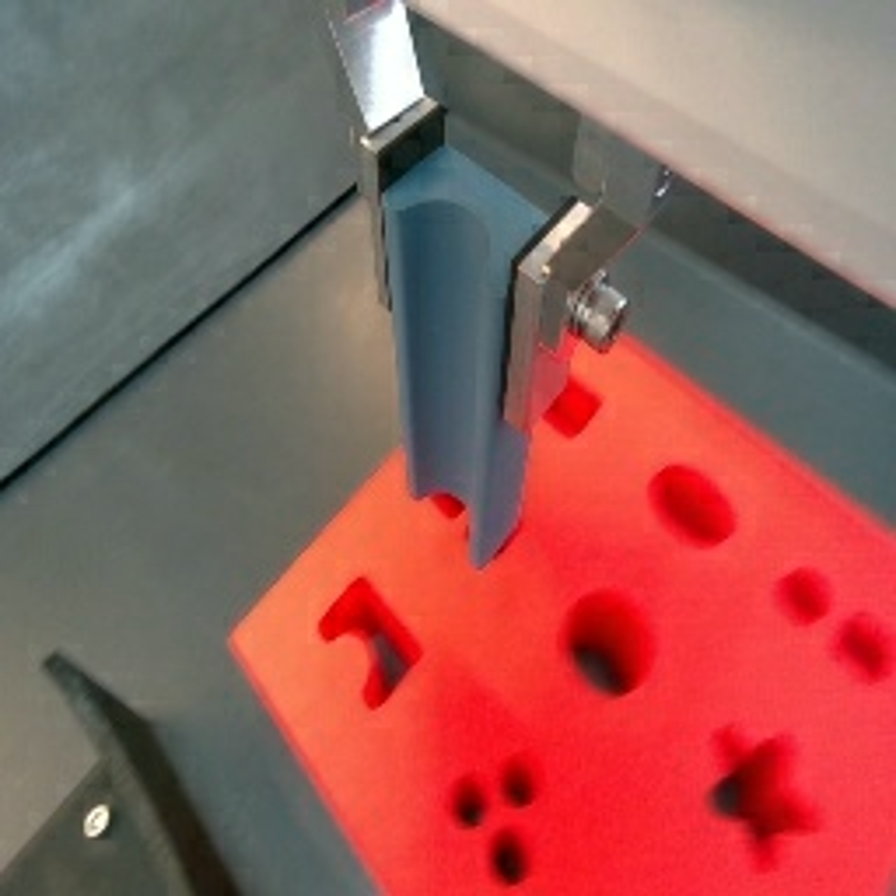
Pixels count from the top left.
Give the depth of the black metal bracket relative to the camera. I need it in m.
Approximately 0.245 metres

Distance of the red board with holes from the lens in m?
Approximately 0.220 metres

